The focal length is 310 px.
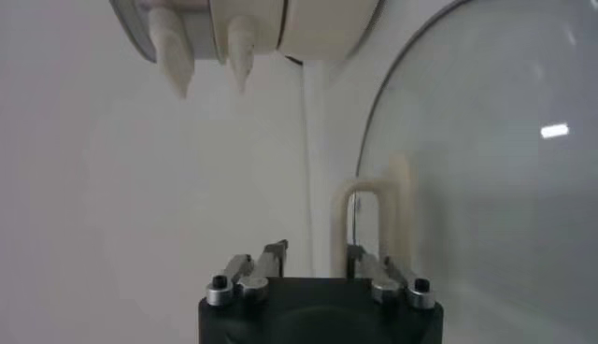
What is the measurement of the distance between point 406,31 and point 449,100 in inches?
2.99

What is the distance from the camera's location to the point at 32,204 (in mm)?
521

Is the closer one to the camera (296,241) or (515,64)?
(515,64)

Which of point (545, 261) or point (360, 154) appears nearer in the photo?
point (545, 261)

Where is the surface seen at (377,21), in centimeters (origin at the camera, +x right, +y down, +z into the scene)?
(7.0, -14.0, 28.1)

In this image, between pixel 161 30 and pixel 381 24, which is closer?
pixel 161 30

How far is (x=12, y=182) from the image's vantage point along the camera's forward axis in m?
0.520

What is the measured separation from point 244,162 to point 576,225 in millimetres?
507

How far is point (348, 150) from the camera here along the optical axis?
1.221ft

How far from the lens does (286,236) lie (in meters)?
0.580

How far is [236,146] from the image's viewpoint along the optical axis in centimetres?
58.1

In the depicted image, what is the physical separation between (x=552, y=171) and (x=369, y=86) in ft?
0.649

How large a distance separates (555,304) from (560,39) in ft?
0.375

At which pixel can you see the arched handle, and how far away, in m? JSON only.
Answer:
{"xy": [371, 217], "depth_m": 0.315}

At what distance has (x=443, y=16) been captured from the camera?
0.194m

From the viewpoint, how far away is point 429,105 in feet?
0.703

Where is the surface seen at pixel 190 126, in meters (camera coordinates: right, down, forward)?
(-0.205, -0.086, 0.571)

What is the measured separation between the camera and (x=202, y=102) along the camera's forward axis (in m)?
0.578
